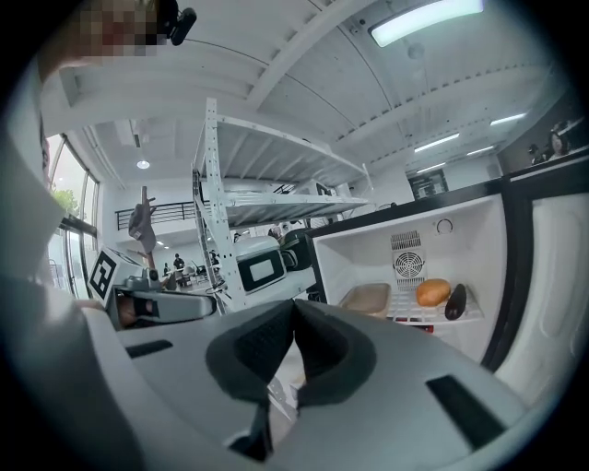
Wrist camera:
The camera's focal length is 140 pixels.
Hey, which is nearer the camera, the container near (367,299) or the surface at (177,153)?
container near (367,299)

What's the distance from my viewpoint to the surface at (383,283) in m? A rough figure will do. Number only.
0.37

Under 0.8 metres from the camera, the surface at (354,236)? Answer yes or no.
Yes

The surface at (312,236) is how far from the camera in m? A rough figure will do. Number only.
0.34

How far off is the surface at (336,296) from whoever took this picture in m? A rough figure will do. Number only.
0.36

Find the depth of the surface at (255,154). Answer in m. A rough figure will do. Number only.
0.86

